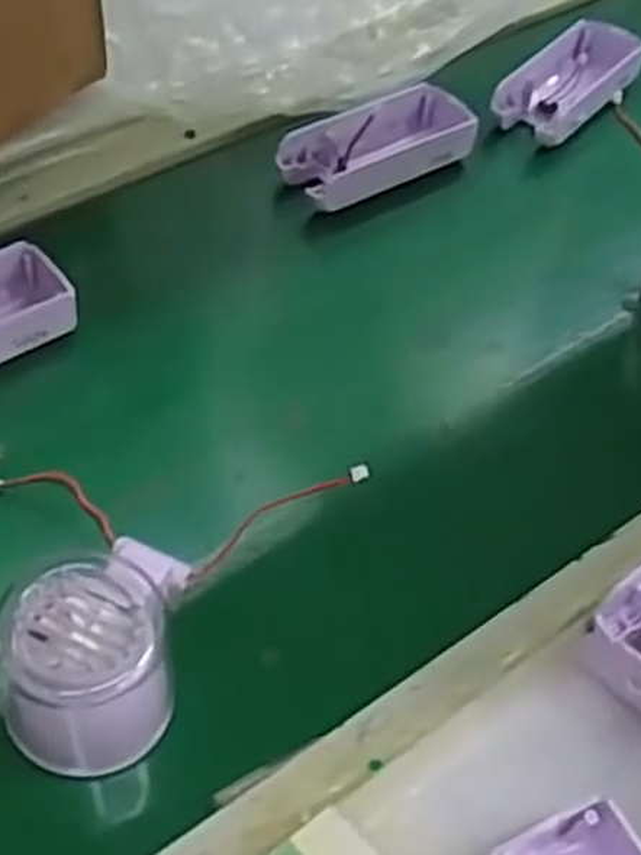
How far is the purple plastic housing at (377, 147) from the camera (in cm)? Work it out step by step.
Edge pixels: (284, 183), (467, 107)
Physical size ≈ 10.7 cm
Apparent size = sqrt((467 - 284)^2 + (183 - 107)^2) = 198 px
Focal length ≈ 1060 px
Depth = focal length * physical size / apparent size = 1060 * 10.7 / 198 = 57.3 cm
